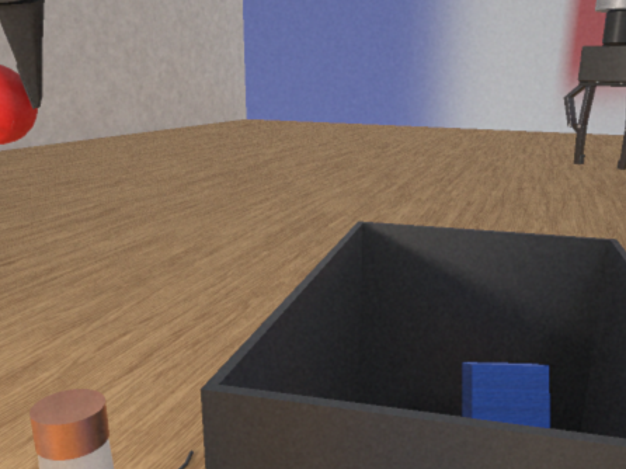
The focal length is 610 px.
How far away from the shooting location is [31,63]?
0.449 m

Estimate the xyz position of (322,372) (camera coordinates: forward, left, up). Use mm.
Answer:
(515, -8, -119)

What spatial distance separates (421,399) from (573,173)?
2091 mm

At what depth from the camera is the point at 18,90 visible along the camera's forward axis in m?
0.469

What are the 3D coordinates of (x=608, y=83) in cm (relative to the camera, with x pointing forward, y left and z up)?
(86.2, -42.2, 21.5)

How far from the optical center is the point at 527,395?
439mm

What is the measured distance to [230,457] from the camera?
0.304 meters

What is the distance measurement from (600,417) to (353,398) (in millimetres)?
254

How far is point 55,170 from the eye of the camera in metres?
2.420

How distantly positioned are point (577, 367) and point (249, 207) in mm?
1276

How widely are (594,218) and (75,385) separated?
1.437 meters

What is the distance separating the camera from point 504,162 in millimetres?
2798

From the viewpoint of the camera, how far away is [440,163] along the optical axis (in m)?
2.729

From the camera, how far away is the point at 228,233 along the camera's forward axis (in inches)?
58.45
